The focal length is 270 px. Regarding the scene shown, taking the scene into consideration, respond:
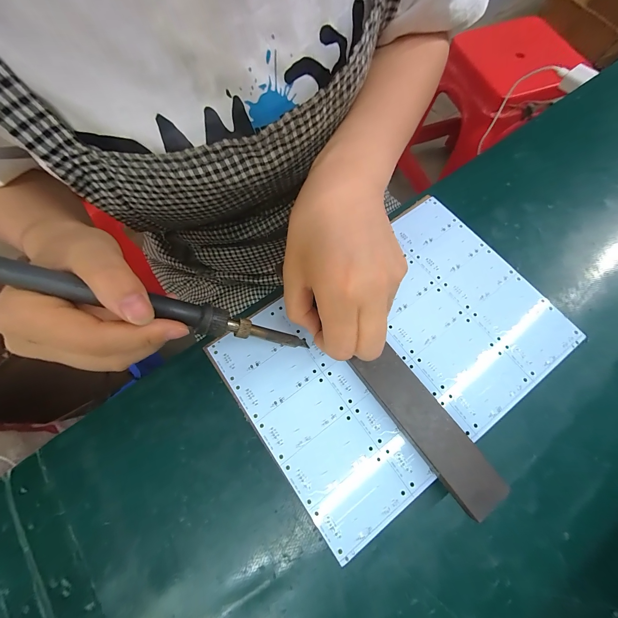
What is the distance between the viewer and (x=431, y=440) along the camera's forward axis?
0.173m

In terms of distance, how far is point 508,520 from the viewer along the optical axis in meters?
0.188

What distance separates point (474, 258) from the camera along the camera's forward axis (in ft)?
0.764

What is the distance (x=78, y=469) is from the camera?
20.1 cm

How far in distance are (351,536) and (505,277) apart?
0.225 metres

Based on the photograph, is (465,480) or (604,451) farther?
(604,451)

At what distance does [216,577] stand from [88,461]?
0.407 ft

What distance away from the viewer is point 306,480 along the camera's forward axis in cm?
18.1

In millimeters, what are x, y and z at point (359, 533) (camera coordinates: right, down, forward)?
(32, 141, 171)

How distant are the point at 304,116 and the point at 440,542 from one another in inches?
11.45

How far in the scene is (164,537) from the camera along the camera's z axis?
18.8cm

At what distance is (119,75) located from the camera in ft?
0.468

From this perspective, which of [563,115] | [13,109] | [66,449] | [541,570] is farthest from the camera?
[563,115]

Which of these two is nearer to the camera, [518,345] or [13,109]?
[13,109]

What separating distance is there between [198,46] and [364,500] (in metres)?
0.282

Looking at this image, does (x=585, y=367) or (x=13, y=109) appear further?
(x=585, y=367)

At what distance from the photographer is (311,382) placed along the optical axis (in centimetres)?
20.1

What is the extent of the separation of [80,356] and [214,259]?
0.220 metres

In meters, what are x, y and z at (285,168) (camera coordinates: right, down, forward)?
(-0.017, -0.100, 0.193)

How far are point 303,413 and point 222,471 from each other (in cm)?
7.3

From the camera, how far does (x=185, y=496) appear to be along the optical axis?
196 mm

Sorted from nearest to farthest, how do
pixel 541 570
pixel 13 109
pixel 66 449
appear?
1. pixel 13 109
2. pixel 541 570
3. pixel 66 449

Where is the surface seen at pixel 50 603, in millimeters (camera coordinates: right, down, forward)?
(-165, 188, 174)
